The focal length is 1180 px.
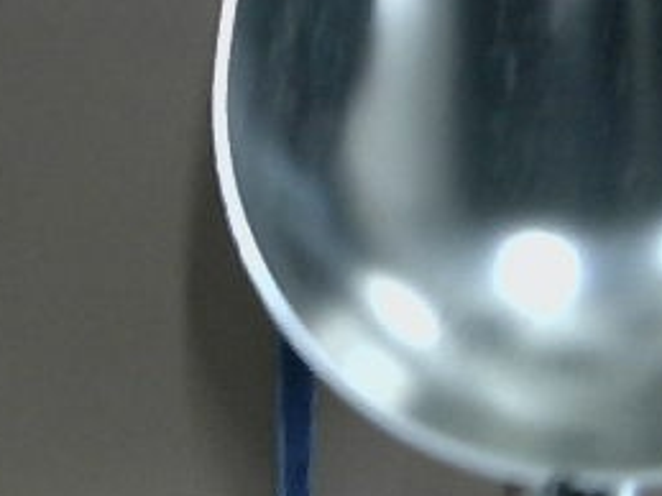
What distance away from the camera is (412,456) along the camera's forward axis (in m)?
0.20

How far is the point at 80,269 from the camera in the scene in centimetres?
19.8

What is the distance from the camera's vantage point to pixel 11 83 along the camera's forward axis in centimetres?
19.3

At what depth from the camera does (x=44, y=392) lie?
20.2 cm

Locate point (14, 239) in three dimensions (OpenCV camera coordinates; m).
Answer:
(-0.053, -0.002, 0.197)

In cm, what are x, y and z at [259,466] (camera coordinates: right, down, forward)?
(-1.2, 3.7, 20.4)

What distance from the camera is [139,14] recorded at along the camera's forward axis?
0.19m

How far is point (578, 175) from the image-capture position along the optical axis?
0.19m

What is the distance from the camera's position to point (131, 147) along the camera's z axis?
195 mm

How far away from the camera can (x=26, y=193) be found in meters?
0.20

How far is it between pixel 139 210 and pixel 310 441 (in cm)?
4.9

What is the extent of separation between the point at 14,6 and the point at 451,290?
85mm

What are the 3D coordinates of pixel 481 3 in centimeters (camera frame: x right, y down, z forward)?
(2.4, -3.9, 18.5)

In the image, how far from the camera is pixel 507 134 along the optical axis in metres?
0.19
